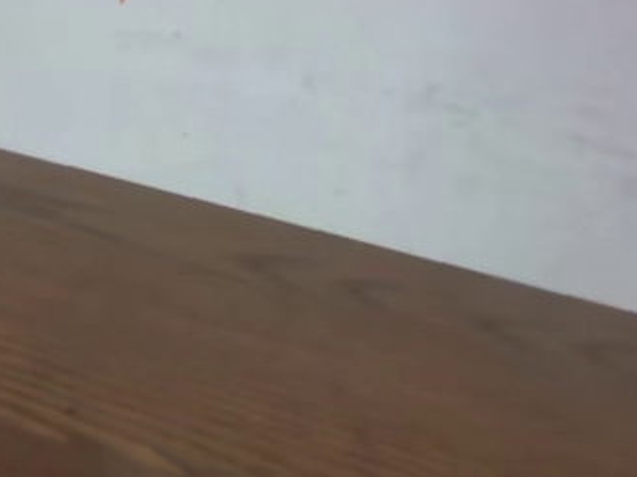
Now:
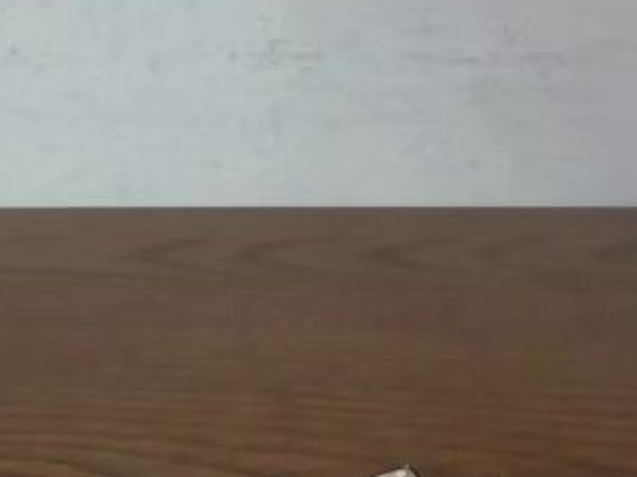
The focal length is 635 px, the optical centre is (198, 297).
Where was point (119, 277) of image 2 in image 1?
[222, 277]
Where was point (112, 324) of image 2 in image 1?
[208, 321]
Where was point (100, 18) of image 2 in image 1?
[266, 24]
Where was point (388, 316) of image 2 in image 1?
[483, 388]
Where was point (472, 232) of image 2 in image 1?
[581, 327]
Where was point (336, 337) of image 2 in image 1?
[426, 395]
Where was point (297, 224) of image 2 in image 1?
[404, 272]
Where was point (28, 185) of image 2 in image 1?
[150, 166]
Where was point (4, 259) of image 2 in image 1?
[115, 231]
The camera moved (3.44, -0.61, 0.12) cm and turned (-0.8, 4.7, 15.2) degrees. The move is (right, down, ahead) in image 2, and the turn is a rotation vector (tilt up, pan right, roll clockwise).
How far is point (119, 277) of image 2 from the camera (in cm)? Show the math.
Same point in image 1: (222, 277)
Lens distortion: small
Without the rotation = (222, 277) rotated by (0.8, -4.7, -15.2) degrees = (163, 269)
Disparity in x = 163 - 119 = 44 px
Pixels from centre = 163 - 198 = -35 px
Depth = (focal length * move right - pixels from centre * move ahead) / disparity = (635 * 3.44 - (-35) * 0.12) / 44 = (2184.4 - (-4.2)) / 44 = 2188.6 / 44 = 49.7 cm
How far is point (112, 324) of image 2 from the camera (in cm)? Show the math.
Same point in image 1: (208, 321)
Lens distortion: small
Without the rotation = (208, 321) rotated by (0.8, -4.7, -15.2) degrees = (161, 316)
Disparity in x = 161 - 112 = 49 px
Pixels from centre = 161 - 198 = -37 px
Depth = (focal length * move right - pixels from centre * move ahead) / disparity = (635 * 3.44 - (-37) * 0.12) / 49 = (2184.4 - (-4.44)) / 49 = 2188.84 / 49 = 44.7 cm
